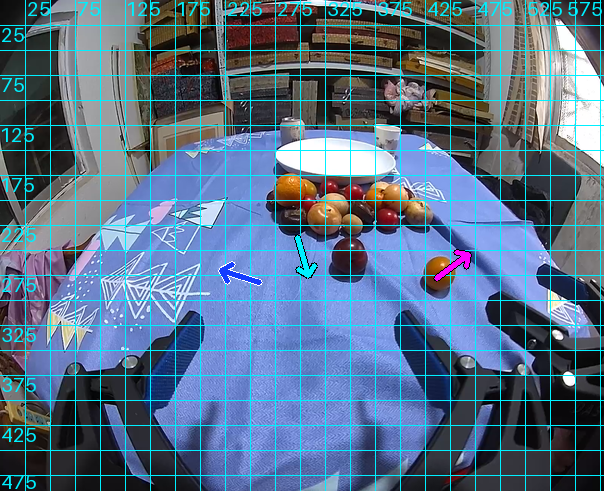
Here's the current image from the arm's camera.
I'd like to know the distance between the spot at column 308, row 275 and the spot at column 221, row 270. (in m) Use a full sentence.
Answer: The Euclidean distance from the spot at column 308, row 275 to the spot at column 221, row 270 measures 0.104 m.
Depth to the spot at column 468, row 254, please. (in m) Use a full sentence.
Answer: The camera is separated from the spot at column 468, row 254 by 0.267 m.
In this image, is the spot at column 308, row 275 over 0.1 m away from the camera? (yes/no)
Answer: Yes.
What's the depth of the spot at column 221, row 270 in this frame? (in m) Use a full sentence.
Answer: The depth at the spot at column 221, row 270 is 0.268 m.
